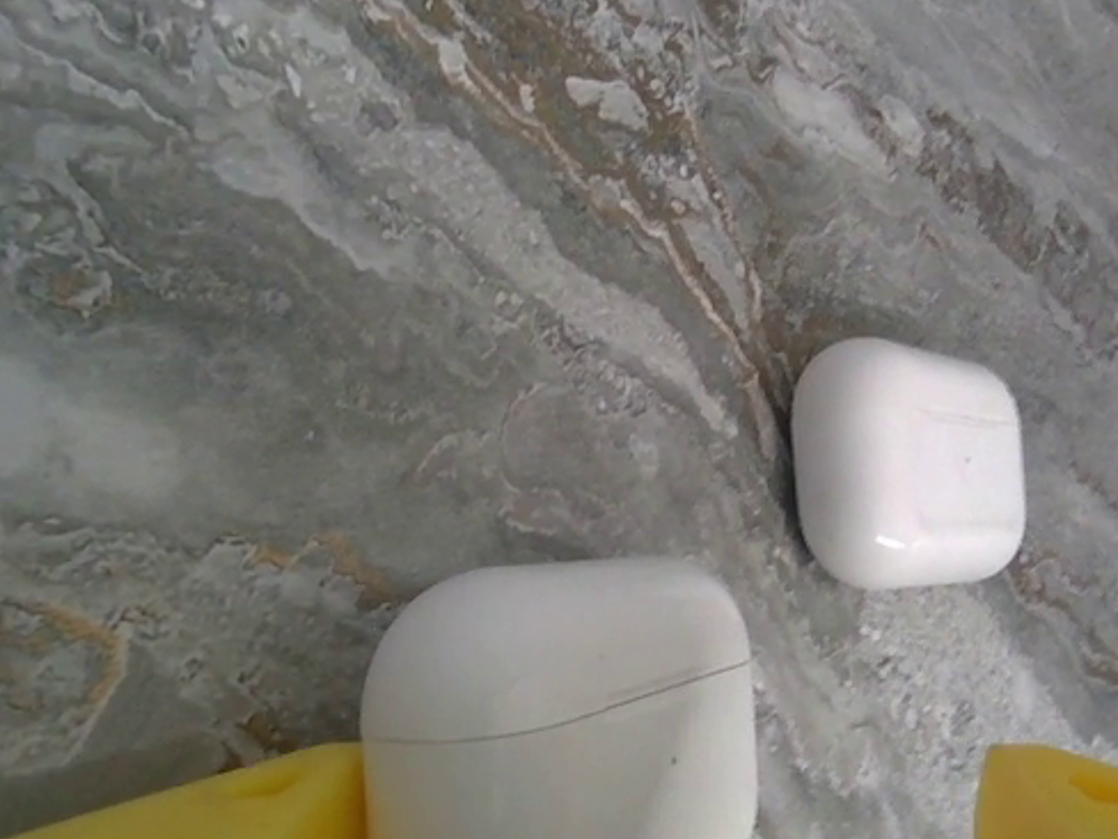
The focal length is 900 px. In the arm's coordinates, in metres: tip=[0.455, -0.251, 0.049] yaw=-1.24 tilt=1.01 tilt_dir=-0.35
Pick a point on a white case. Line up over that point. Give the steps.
White case: pixel (555, 766)
Spot straight below the gripper: (613, 784)
Error right in the image ≈ -0.008 m
Error up in the image ≈ 0.002 m
Image right, in the arm's axes = (cos(yaw), sin(yaw)) = (cos(-1.24), sin(-1.24)) = (0.325, -0.946)
Image up, in the arm's axes = (-sin(yaw), cos(yaw)) = (0.946, 0.325)
Move = error right × image right + error up × image up = -0.008 × (0.325, -0.946) + 0.002 × (0.946, 0.325) = (-0.001, 0.008) m
Goal = tip + move = (0.455, -0.251) + (-0.001, 0.008) = (0.454, -0.243) m
Distance to move = √((-0.001)² + 0.008²) = 0.008 m
Lined up to begin with (within 0.02 m)? 0.008 < 0.02, so yes
